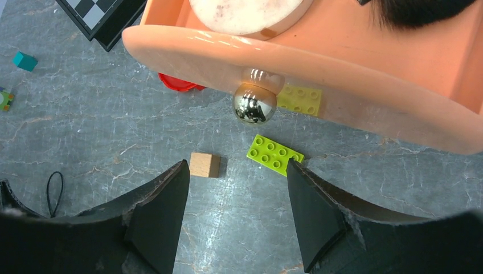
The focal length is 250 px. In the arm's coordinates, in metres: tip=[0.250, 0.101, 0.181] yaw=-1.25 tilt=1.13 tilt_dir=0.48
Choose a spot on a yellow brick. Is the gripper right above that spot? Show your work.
Yellow brick: pixel (275, 155)
Spot straight below the gripper: (281, 179)
Gap right in the image: about -0.004 m
Gap up in the image: about 0.028 m
Image right, in the arm's axes = (cos(yaw), sin(yaw)) = (cos(-1.25), sin(-1.25)) = (0.315, -0.949)
Image up, in the arm's axes = (-sin(yaw), cos(yaw)) = (0.949, 0.315)
Move = gap right * image right + gap up * image up = -0.004 * (0.315, -0.949) + 0.028 * (0.949, 0.315) = (0.025, 0.013) m
Target = tip + move = (0.250, 0.101) + (0.025, 0.013) = (0.275, 0.114) m
Length of the move = sqrt(0.025^2 + 0.013^2) = 0.028 m
Lined up (within 0.02 m)? 0.028 >= 0.02, so no
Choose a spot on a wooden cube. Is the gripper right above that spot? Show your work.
Wooden cube: pixel (205, 164)
Spot straight below the gripper: (281, 179)
Gap right in the image: about -0.092 m
Gap up in the image: about 0.019 m
Image right, in the arm's axes = (cos(yaw), sin(yaw)) = (cos(-1.25), sin(-1.25)) = (0.315, -0.949)
Image up, in the arm's axes = (-sin(yaw), cos(yaw)) = (0.949, 0.315)
Move = gap right * image right + gap up * image up = -0.092 * (0.315, -0.949) + 0.019 * (0.949, 0.315) = (-0.011, 0.093) m
Target = tip + move = (0.250, 0.101) + (-0.011, 0.093) = (0.239, 0.194) m
Length of the move = sqrt((-0.011)^2 + 0.093^2) = 0.094 m
Lined up (within 0.02 m)? 0.094 >= 0.02, so no
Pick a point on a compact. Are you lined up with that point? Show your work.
Compact: pixel (245, 11)
Spot straight below the gripper: (281, 179)
Gap right in the image: about 0.010 m, after correcting for the viewing angle (in raw pixels, the point is left of the landing spot)
Gap up in the image: about 0.094 m
Image right, in the arm's axes = (cos(yaw), sin(yaw)) = (cos(-1.25), sin(-1.25)) = (0.315, -0.949)
Image up, in the arm's axes = (-sin(yaw), cos(yaw)) = (0.949, 0.315)
Move = gap right * image right + gap up * image up = 0.010 * (0.315, -0.949) + 0.094 * (0.949, 0.315) = (0.092, 0.020) m
Target = tip + move = (0.250, 0.101) + (0.092, 0.020) = (0.342, 0.121) m
Length of the move = sqrt(0.092^2 + 0.020^2) = 0.094 m
Lined up (within 0.02 m)? 0.094 >= 0.02, so no
